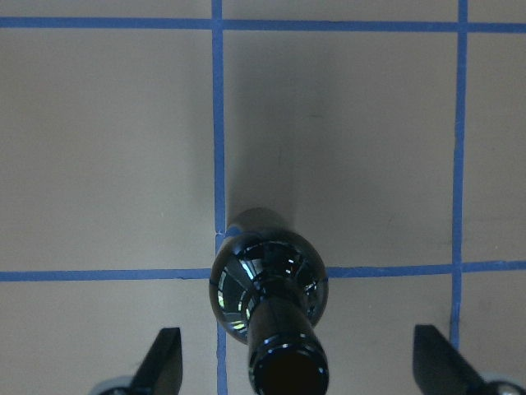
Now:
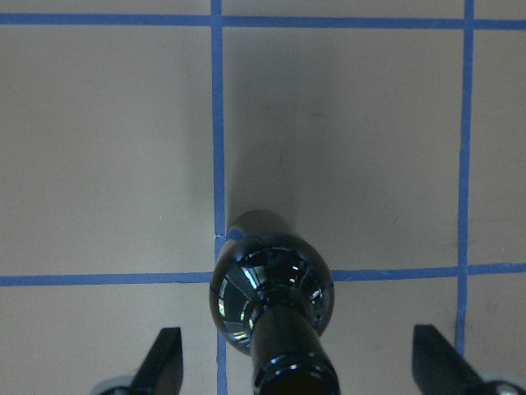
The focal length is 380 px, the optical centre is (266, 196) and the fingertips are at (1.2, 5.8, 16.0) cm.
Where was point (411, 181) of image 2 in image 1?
[406, 180]
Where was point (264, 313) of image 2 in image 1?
[260, 303]
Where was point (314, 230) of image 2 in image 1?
[311, 228]
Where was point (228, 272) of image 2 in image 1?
[226, 265]
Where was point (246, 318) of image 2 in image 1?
[243, 307]
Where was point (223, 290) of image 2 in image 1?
[222, 282]
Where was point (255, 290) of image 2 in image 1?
[251, 281]
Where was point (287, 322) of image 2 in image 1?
[281, 308]
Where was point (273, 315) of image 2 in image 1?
[268, 303]
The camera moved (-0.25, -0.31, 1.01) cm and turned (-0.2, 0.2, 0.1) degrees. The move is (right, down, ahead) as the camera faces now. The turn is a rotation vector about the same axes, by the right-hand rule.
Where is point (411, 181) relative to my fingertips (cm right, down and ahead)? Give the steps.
Match in image 1: (406, 180)
Lens distortion: small
With the camera's turn undone = (406, 180) rotated by (0.2, -0.2, -0.1) degrees = (404, 178)
Disparity in x = 404 - 411 = -7 px, too small to triangulate
Depth by eye ~ 37.2 cm
Right of the camera = (x - centre x) * depth / focal length = (411 - 266) * 37.2 / 380 = 14.2 cm
Down from the camera = (y - centre y) * depth / focal length = (181 - 196) * 37.2 / 380 = -1.5 cm
From the fingertips = (right, down, depth) - fingertips = (14.2, -1.5, 37.2) - (1.2, 5.8, 16.0) = (13.0, -7.3, 21.2) cm
Is that point where the fingertips would close? no
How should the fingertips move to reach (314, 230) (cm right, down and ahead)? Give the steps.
Match in image 1: (311, 228)
Lens distortion: small
With the camera's turn undone = (311, 228) rotated by (0.2, -0.2, -0.1) degrees = (310, 227)
Disparity in x = 310 - 314 = -4 px, too small to triangulate
Depth by eye ~ 37.0 cm
Right of the camera = (x - centre x) * depth / focal length = (314 - 266) * 37.0 / 380 = 4.7 cm
Down from the camera = (y - centre y) * depth / focal length = (230 - 196) * 37.0 / 380 = 3.3 cm
From the fingertips = (right, down, depth) - fingertips = (4.7, 3.3, 37.0) - (1.2, 5.8, 16.0) = (3.5, -2.5, 21.0) cm
Is that point where the fingertips would close? no
